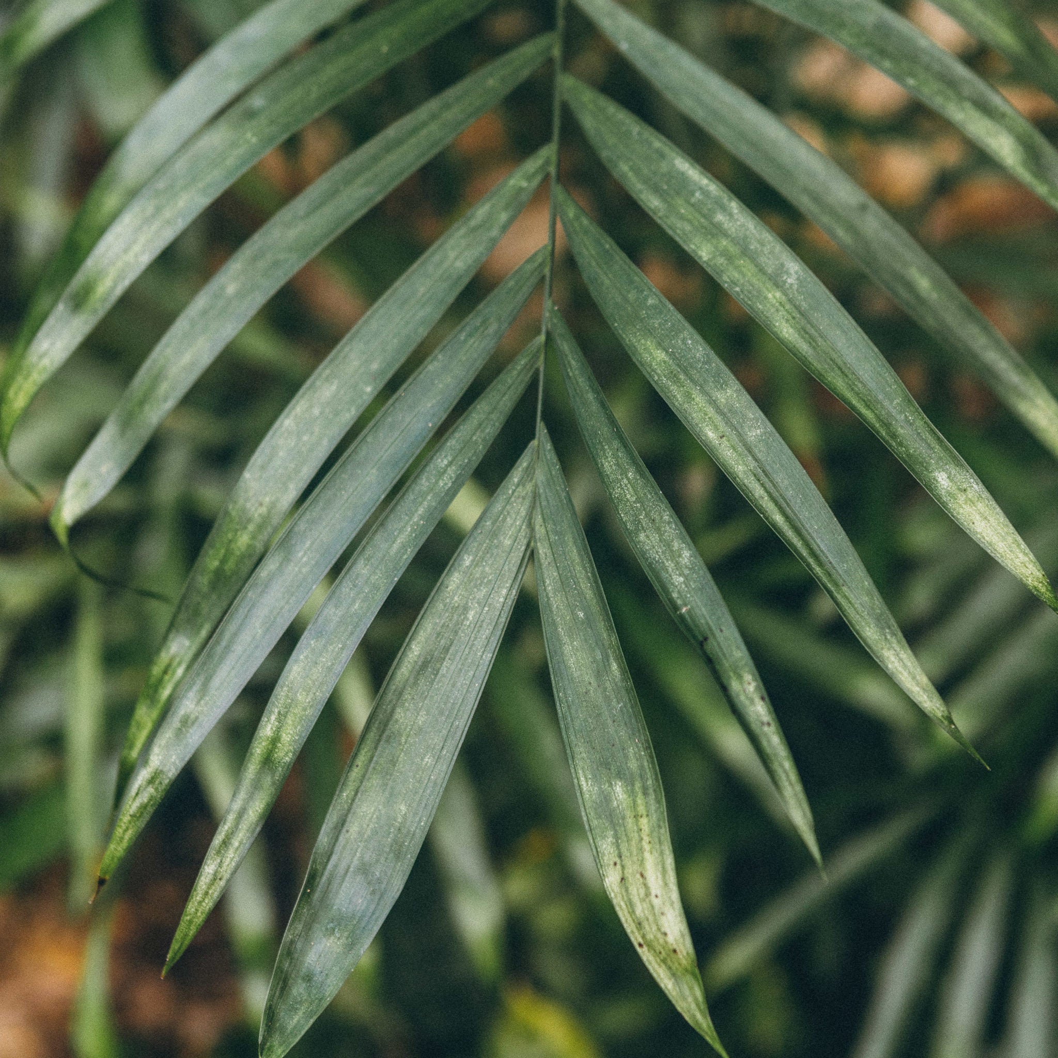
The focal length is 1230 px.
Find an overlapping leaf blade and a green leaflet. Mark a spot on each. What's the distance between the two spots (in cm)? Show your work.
Overlapping leaf blade: pixel (321, 432), depth: about 29.6 cm
Green leaflet: pixel (315, 549), depth: about 28.5 cm
Difference in the image plane: about 2.8 cm
Depth difference = 29.6 - 28.5 = 1.1 cm
Straight-line distance = sqrt(difference in the image plane^2 + depth difference^2) = sqrt(2.8^2 + 1.1^2) = 3.0 cm
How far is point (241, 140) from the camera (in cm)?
32.0
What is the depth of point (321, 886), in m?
0.274
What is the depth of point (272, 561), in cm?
28.6
